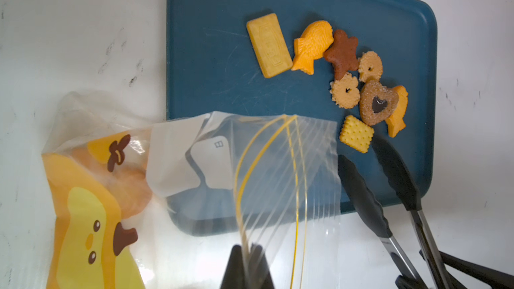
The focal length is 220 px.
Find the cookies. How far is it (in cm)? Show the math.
Location: (346, 91)
Edge pixels: (343, 76), (346, 108)
Apparent size = √((346 - 343)² + (108 - 76)²) = 32 px
Physical size ≈ 3.7 cm
Depth = focal length · physical size / apparent size = 220 · 3.7 / 32 = 25.4 cm
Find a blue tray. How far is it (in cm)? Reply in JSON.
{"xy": [205, 17], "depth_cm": 21.6}
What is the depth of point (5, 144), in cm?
16.8
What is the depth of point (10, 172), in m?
0.169
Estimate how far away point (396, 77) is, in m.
0.312
